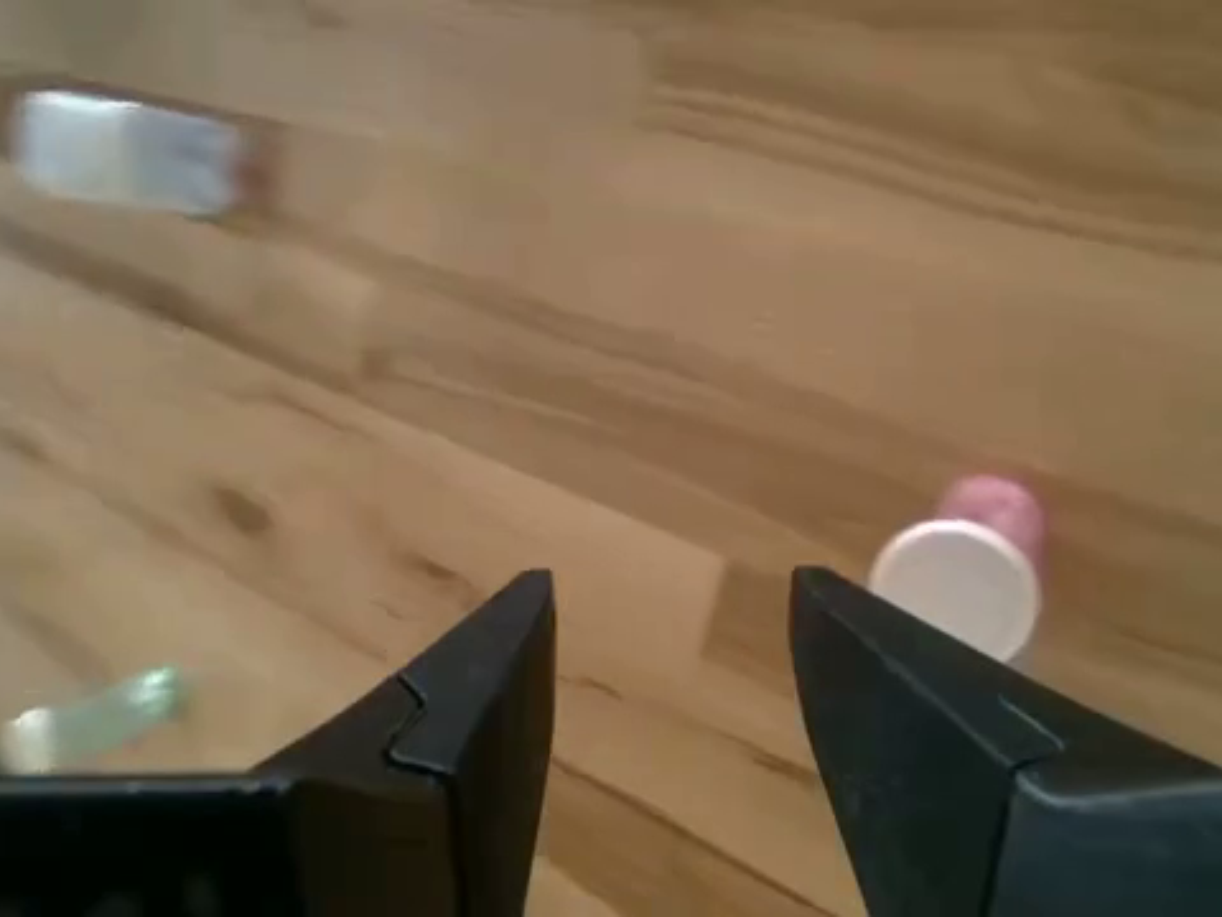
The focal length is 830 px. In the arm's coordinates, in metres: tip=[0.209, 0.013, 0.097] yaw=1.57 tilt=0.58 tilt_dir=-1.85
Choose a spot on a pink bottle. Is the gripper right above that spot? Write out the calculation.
Pink bottle: at (961, 574)
Spot straight below the gripper: (897, 452)
Gap right in the picture ≈ 0.025 m
Gap up in the picture ≈ -0.010 m
Picture right, in the arm's axes = (cos(yaw), sin(yaw)) = (cos(1.57), sin(1.57)) = (0.001, 1.000)
Picture up, in the arm's axes = (-sin(yaw), cos(yaw)) = (-1.000, 0.001)
Move = gap right × picture right + gap up × picture up = 0.025 × (0.001, 1.000) + (-0.010) × (-1.000, 0.001) = (0.010, 0.025) m
New position = tip + move = (0.209, 0.013) + (0.010, 0.025) = (0.219, 0.038) m
Length of the move = √(0.010² + 0.025²) = 0.027 m
Lined up (within 0.02 m)? 0.027 ≥ 0.02, so no
